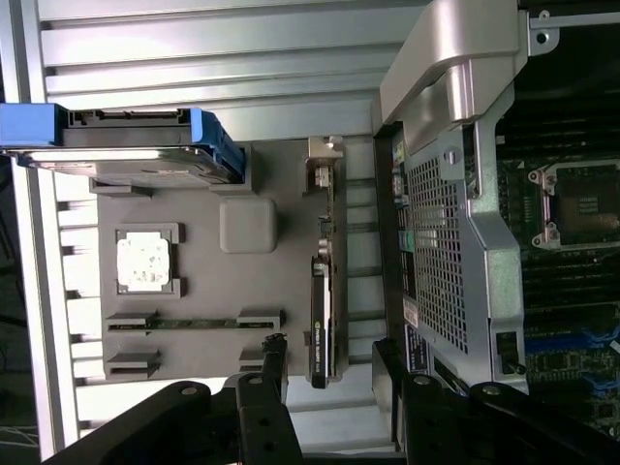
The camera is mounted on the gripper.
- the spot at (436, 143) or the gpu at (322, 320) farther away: the gpu at (322, 320)
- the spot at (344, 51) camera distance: 33.7 centimeters
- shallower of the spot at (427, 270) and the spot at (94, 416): the spot at (427, 270)
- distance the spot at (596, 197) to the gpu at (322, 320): 26.2 centimeters
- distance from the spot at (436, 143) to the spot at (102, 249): 28.6 centimeters
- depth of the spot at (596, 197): 32.4 centimeters
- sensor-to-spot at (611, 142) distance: 32.3 centimeters
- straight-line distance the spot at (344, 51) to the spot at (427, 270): 20.8 centimeters
